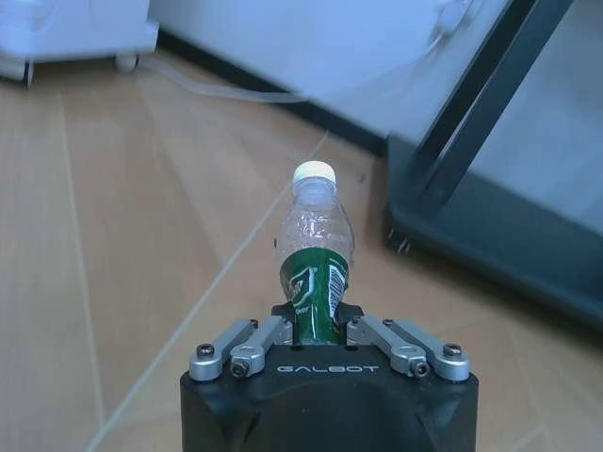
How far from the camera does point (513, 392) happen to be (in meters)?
0.436

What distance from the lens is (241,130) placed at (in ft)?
2.476

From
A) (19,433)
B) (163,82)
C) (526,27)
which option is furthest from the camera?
(163,82)

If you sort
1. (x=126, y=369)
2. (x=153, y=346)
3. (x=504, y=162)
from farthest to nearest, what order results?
(x=504, y=162), (x=153, y=346), (x=126, y=369)

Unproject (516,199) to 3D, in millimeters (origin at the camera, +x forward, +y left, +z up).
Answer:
(833, -499, 71)

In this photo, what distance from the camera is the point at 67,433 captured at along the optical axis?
0.775 ft

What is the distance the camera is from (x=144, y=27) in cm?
70.5

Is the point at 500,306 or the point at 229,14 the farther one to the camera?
the point at 229,14

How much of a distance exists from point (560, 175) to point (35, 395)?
1036 mm

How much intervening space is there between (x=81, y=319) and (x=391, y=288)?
374mm

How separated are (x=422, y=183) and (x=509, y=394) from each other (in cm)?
35.0

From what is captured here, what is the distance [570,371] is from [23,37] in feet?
2.871

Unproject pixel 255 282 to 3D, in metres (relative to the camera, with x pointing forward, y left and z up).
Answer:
(0.418, 0.047, -0.059)

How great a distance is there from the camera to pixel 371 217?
668 millimetres

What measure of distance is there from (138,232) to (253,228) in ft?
0.489

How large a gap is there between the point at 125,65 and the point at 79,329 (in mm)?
649

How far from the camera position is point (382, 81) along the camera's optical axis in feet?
2.838

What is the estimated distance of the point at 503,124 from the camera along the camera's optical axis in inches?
33.20

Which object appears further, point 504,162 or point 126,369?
point 504,162

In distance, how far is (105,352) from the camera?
11.30 inches

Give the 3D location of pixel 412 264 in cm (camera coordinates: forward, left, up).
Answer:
(59.0, -18.4, -5.4)

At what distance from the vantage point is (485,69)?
27.05 inches

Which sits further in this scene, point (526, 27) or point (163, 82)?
point (163, 82)
